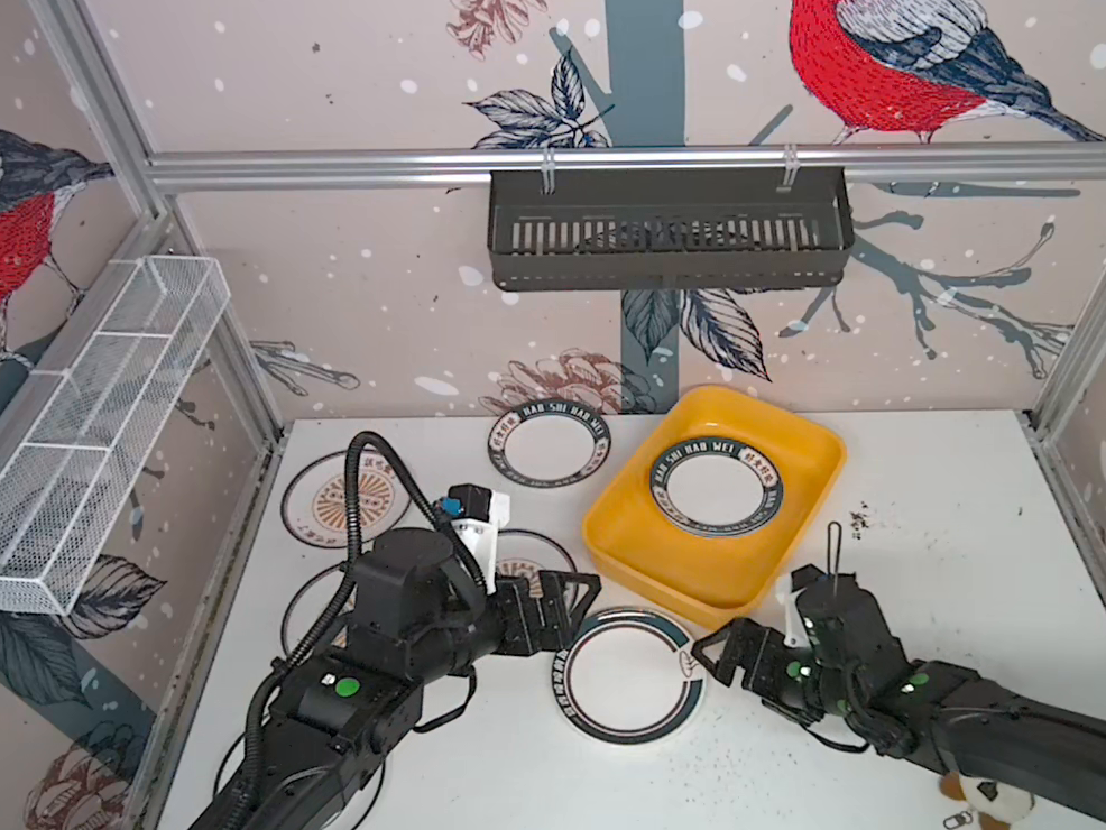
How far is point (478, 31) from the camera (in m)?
0.863
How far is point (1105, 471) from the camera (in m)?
1.123
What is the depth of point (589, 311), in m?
1.127
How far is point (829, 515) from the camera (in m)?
1.110
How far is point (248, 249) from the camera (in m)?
1.052
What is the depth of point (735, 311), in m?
1.139
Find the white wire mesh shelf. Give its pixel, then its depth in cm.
(73, 434), 78.3 cm
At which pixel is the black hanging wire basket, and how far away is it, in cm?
(786, 229), 95.2 cm
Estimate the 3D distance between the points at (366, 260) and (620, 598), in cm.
54.8
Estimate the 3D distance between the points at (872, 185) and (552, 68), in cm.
40.9
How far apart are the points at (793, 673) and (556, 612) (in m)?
0.243
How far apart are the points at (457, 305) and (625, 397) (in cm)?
28.3
